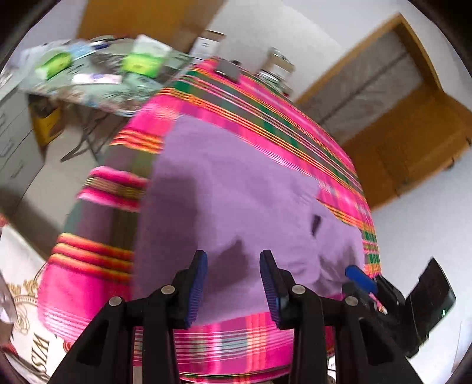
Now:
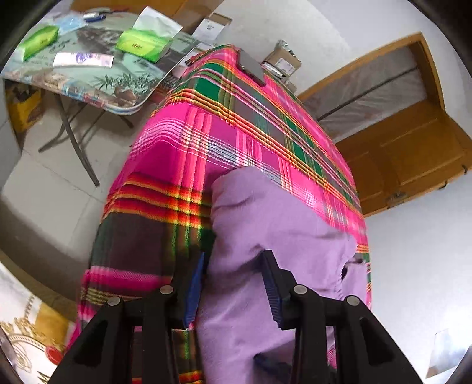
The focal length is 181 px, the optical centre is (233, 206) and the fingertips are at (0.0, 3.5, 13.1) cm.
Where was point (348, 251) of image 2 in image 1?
[304, 186]
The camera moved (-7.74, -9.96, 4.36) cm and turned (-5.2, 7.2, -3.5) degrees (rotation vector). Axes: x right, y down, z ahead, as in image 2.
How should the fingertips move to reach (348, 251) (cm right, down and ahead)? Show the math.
Match in image 1: (304, 186)
Lens distortion: too large to triangulate
Depth ≈ 19.2 cm
Right of the camera ≈ 14.6 cm
Down from the camera ≈ 5.7 cm
From the fingertips = (right, down, depth) − fingertips = (14.6, 5.7, 19.2) − (0.0, 3.5, 13.1) = (14.6, 2.2, 6.1) cm
Between the fingers? no
